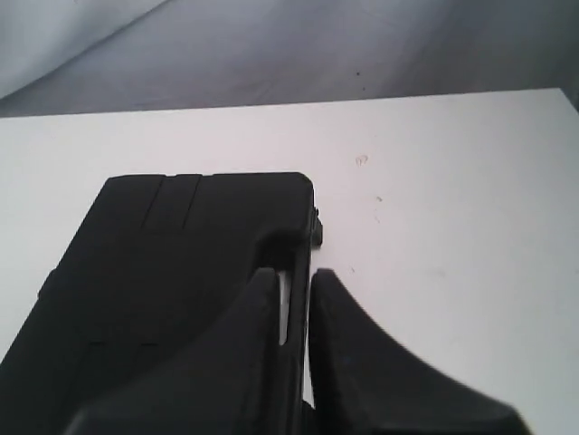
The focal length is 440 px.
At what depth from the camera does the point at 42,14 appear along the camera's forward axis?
31.86 inches

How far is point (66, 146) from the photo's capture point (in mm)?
604

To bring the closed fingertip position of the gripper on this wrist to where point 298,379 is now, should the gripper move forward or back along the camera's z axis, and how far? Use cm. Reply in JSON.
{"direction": "forward", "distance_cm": 18.5}

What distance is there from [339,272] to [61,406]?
0.810 feet

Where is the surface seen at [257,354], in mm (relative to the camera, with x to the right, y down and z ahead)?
(-5, 25, 74)

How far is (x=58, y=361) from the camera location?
320 mm

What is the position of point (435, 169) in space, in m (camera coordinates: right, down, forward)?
(0.171, -0.036, 0.521)

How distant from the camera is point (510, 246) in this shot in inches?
17.17

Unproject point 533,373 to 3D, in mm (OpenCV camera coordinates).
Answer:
(188, 134, 346)

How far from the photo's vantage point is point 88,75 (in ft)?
2.956

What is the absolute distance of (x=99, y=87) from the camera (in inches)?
36.22

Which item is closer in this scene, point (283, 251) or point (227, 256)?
point (227, 256)

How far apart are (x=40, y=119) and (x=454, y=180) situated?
1.901ft

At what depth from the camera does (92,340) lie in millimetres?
329

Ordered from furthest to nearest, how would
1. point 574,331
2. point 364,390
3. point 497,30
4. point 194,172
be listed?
point 497,30 > point 194,172 > point 574,331 > point 364,390

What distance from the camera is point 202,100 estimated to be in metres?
0.945

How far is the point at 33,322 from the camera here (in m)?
0.346

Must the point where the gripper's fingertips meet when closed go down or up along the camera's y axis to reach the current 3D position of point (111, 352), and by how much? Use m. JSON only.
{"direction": "down", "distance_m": 0.075}

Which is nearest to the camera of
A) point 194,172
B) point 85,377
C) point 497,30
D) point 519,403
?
point 85,377

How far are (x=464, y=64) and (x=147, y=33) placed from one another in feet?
2.038

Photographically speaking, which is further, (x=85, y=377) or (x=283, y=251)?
(x=283, y=251)

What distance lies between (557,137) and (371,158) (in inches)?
9.01

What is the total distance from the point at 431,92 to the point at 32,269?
0.796 meters

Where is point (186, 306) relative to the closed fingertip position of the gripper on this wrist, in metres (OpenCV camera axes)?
(-0.080, 0.049, 0.224)

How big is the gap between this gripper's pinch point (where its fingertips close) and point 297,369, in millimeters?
207

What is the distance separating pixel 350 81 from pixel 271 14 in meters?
0.208

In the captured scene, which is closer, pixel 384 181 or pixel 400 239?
pixel 400 239
